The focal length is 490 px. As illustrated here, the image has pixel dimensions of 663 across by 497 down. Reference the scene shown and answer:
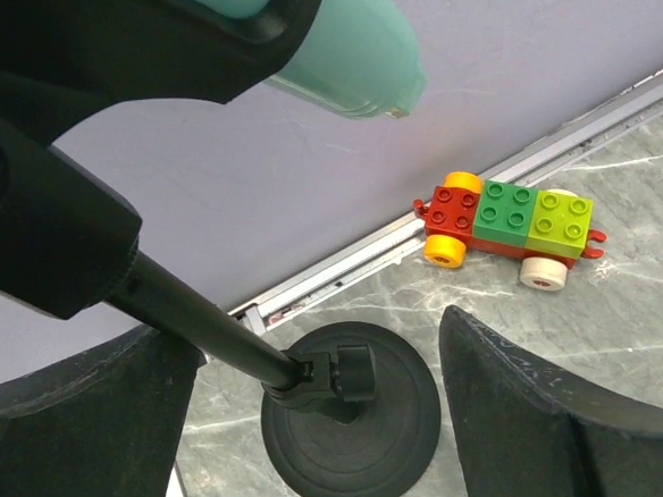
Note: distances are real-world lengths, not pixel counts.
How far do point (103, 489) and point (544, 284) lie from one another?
0.282 metres

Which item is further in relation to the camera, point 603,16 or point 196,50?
point 603,16

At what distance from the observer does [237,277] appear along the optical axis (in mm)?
359

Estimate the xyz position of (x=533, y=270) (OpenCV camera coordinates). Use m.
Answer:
(0.125, 0.014, 0.300)

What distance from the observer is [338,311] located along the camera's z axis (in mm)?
344

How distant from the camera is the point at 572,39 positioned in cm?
28.6

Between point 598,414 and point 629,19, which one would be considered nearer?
point 598,414

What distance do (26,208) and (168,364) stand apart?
0.064 m

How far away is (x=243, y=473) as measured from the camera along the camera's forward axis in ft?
1.049

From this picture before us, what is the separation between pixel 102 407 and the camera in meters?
0.086

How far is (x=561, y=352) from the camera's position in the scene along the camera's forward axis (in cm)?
30.1

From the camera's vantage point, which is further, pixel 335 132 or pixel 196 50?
pixel 335 132

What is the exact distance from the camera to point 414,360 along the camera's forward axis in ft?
1.015

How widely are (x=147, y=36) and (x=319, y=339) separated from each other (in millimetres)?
286

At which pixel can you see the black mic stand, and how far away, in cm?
[360,444], 29.5 cm

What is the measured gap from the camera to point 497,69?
281 mm

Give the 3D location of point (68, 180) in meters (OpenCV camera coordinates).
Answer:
(-0.037, -0.010, 0.070)

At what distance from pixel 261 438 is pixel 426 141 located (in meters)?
0.223
